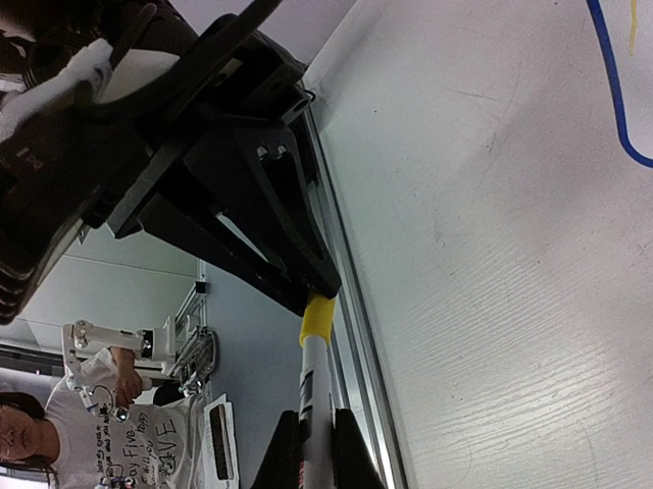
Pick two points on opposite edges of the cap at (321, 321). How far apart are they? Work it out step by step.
Physical size ≈ 1.1 cm
Opposite edges: (303, 319), (332, 323)
Apparent size = sqrt((332 - 303)^2 + (323 - 319)^2) = 29 px
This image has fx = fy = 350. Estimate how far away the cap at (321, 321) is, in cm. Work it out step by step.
Distance from the camera = focal length * physical size / apparent size = 350 * 1.1 / 29 = 13.3 cm
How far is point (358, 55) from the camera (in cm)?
45.8
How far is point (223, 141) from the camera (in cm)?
11.0
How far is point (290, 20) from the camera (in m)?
0.527
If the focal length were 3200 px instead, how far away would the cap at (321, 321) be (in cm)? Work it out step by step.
Distance from the camera = focal length * physical size / apparent size = 3200 * 1.1 / 29 = 121.4 cm
